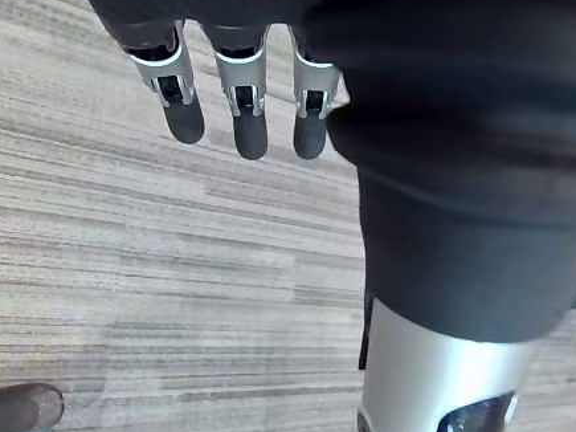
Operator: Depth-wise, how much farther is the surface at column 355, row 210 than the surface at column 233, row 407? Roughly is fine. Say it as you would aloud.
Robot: Eighteen centimetres.
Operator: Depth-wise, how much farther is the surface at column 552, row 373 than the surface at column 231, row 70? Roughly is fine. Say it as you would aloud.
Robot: Eighty-four centimetres.
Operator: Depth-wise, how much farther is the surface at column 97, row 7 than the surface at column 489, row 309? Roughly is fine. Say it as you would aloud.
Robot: Two centimetres.
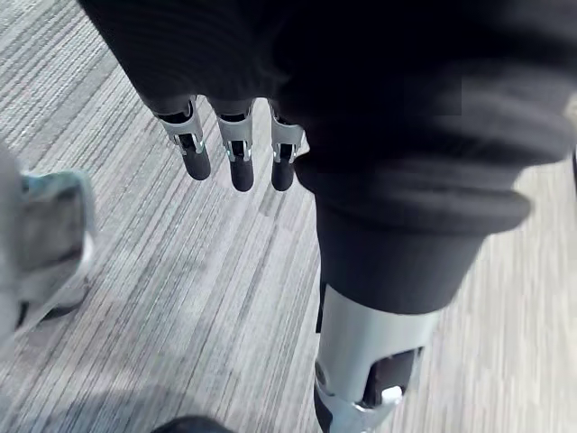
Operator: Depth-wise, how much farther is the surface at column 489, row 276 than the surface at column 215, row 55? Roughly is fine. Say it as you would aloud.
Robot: Ninety-two centimetres.
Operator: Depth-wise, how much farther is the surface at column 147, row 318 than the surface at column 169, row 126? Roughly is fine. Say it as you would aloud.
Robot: Twenty-one centimetres.
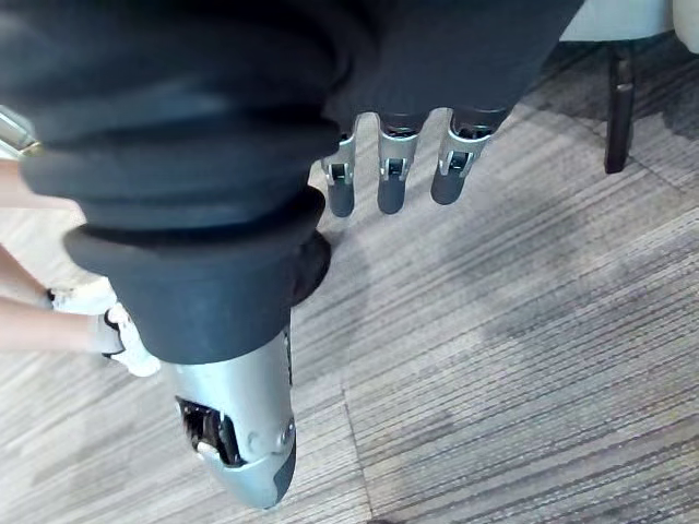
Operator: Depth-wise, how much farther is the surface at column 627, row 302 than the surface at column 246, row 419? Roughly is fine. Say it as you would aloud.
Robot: Twenty-seven centimetres.
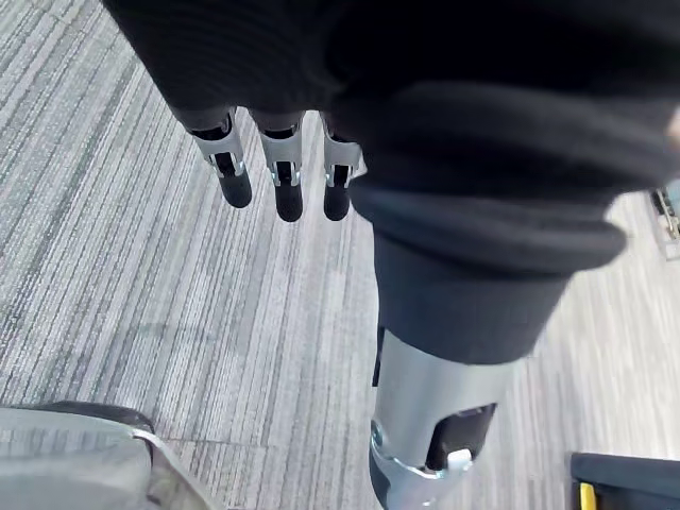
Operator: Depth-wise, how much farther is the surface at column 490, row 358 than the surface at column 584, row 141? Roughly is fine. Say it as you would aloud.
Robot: Two centimetres.
